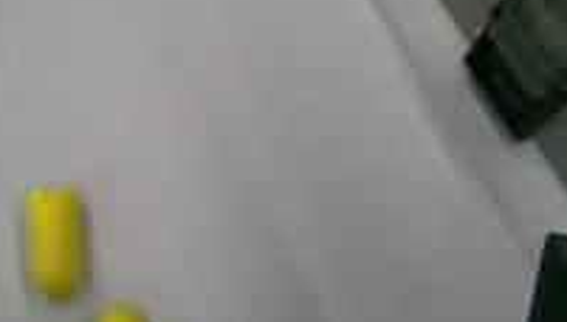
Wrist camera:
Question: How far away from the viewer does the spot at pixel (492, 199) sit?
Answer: Approx. 6.4in

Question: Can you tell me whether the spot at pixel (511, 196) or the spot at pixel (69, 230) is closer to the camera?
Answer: The spot at pixel (69, 230)

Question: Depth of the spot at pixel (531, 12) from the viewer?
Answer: Approx. 5.9in

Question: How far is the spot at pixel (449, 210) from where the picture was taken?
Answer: Approx. 6.2in

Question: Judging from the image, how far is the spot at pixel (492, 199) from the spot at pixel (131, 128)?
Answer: Approx. 3.6in

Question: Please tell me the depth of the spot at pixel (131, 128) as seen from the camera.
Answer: Approx. 6.1in

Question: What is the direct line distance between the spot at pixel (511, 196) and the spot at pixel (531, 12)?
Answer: Approx. 1.7in

